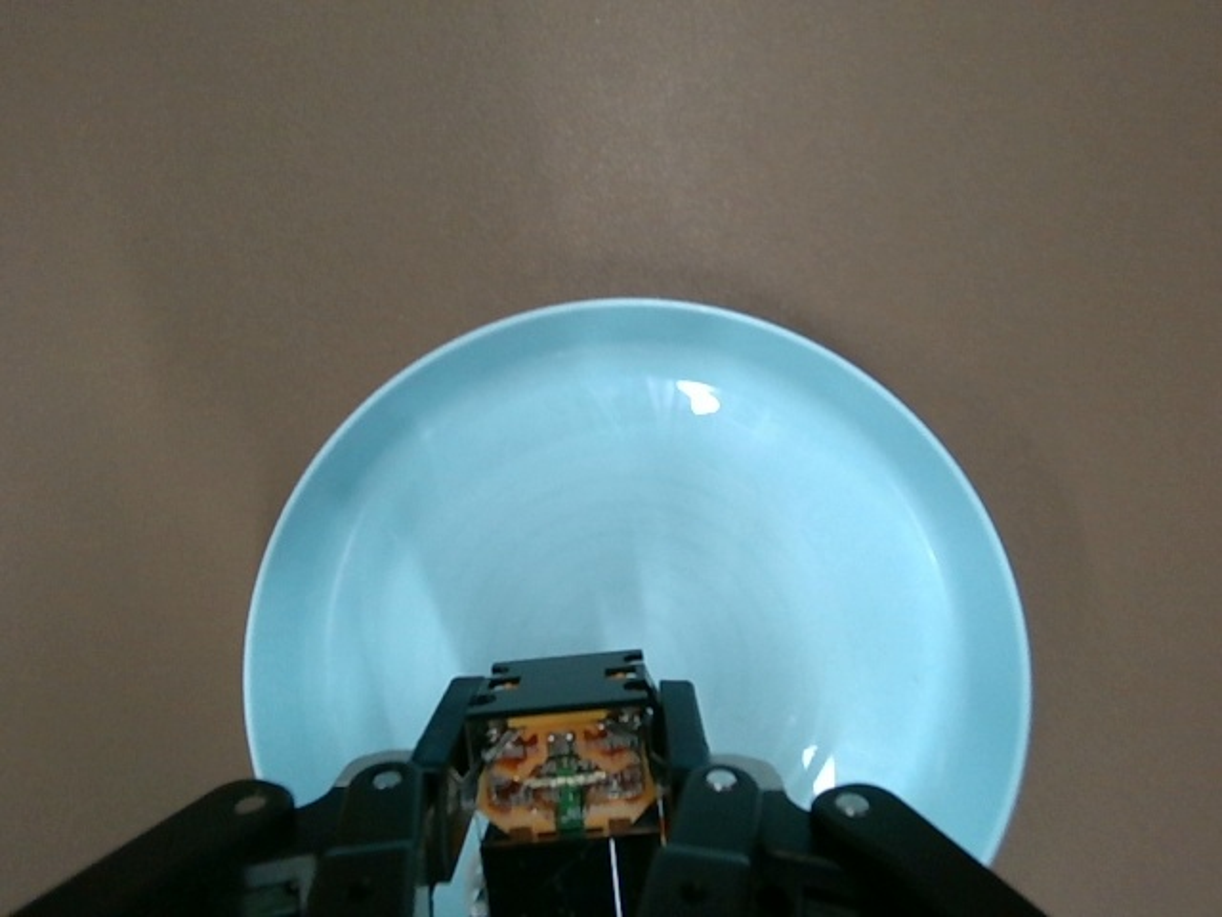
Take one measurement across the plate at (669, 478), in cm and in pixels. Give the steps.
Real span ≈ 17.6 cm
Opposite edges: (273, 533), (1017, 597)
Apparent span = √((1017 - 273)² + (597 - 533)²) = 747 px
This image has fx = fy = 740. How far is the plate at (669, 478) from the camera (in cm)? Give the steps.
Depth = focal length × real span / apparent span = 740 × 17.6 / 747 = 17.4 cm
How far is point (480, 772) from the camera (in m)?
0.143
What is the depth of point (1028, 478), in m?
0.188
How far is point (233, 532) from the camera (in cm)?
19.6
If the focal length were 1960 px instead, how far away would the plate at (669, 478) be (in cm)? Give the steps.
Depth = focal length × real span / apparent span = 1960 × 17.6 / 747 = 46.2 cm
